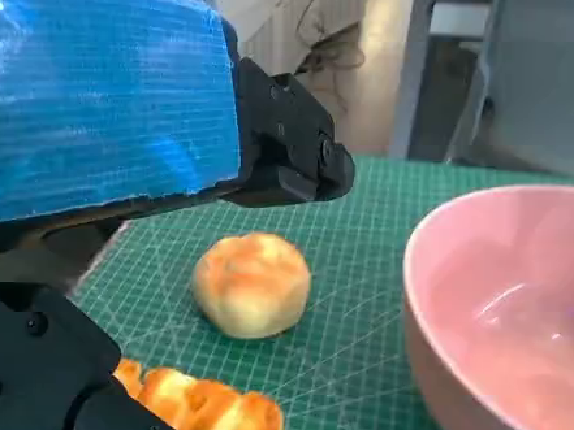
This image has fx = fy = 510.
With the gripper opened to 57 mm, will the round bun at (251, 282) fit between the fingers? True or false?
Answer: False.
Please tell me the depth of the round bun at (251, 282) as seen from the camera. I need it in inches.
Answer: About 12.4 in.
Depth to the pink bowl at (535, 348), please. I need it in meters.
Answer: The depth is 0.316 m.
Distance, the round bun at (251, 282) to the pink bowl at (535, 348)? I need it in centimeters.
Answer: Around 18.2 cm.
